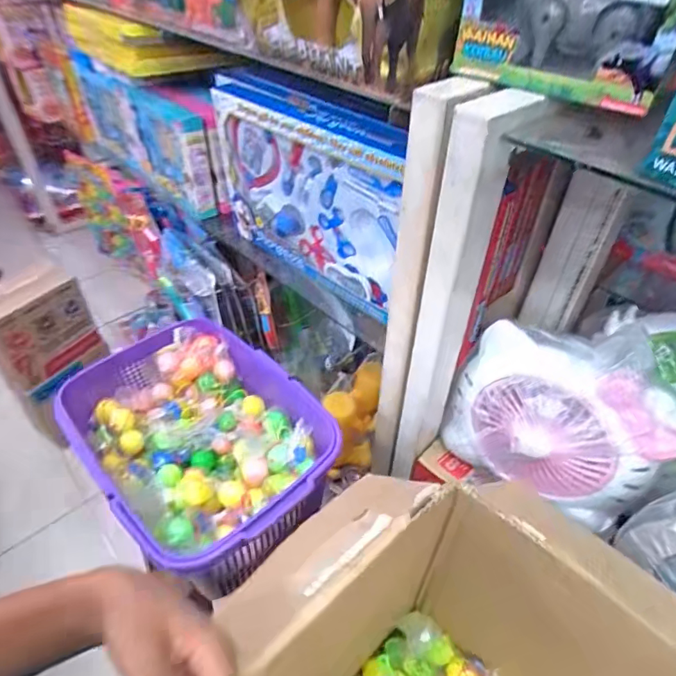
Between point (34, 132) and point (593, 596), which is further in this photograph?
point (34, 132)

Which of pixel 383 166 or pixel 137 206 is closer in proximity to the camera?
pixel 383 166

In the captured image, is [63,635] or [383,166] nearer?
[63,635]

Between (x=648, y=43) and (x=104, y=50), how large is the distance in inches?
39.39

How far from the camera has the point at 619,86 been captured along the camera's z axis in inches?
15.92

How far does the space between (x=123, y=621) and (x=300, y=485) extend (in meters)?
0.317

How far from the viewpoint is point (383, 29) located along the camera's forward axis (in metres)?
0.453

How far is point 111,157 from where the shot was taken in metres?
1.285

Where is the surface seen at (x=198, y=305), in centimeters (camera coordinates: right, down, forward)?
(-35.3, -8.2, 119.7)

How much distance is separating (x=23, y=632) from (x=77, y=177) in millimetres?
1566

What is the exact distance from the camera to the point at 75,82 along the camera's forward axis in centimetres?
117.4

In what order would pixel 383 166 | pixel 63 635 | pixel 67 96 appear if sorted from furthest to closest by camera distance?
pixel 67 96 > pixel 383 166 > pixel 63 635

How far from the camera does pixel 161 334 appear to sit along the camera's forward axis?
81.7cm

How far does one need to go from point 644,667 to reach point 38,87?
189.1 centimetres

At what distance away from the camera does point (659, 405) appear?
0.525 metres

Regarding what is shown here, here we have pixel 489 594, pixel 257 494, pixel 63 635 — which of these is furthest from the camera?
pixel 489 594

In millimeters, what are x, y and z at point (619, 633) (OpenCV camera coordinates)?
(432, 455, 727)

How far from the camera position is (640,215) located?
78.0 cm

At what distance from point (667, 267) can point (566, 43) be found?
1.820 feet

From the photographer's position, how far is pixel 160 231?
1283mm

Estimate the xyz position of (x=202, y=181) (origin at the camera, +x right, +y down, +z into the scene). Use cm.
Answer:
(-26.9, -31.0, 93.8)

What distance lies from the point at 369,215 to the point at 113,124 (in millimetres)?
835

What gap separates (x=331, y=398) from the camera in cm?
96.9
